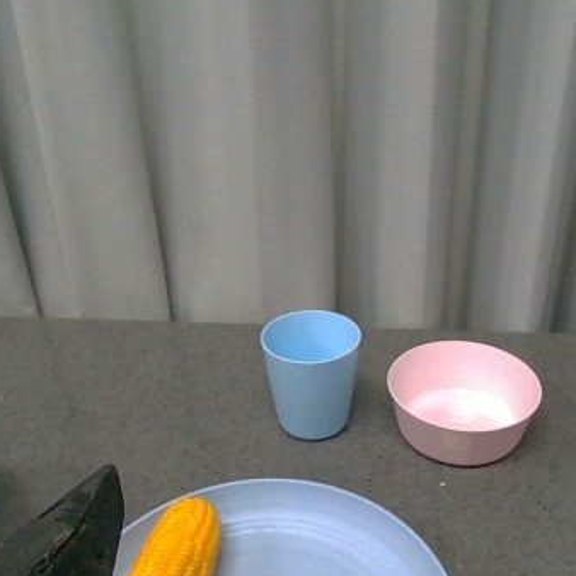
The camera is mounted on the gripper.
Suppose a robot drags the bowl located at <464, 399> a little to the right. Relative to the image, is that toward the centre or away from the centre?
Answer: away from the centre
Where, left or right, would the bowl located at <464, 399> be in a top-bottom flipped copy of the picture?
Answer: right
